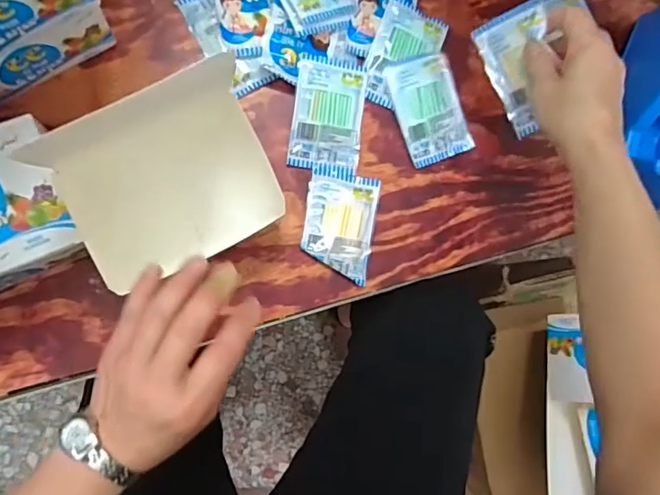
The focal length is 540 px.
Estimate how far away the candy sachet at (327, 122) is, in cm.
50.4
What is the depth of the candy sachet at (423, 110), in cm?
52.6
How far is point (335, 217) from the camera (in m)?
0.502
